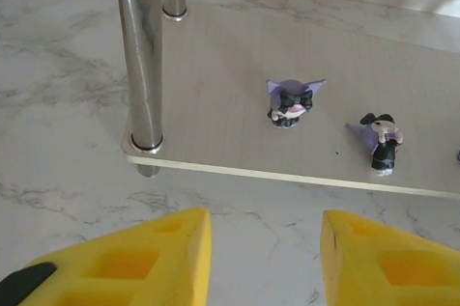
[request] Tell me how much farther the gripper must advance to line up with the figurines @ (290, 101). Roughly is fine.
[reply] about 22 centimetres
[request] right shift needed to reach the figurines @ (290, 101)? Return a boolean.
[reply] true
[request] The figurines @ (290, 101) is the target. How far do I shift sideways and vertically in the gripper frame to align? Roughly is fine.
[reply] right 2 centimetres / down 8 centimetres
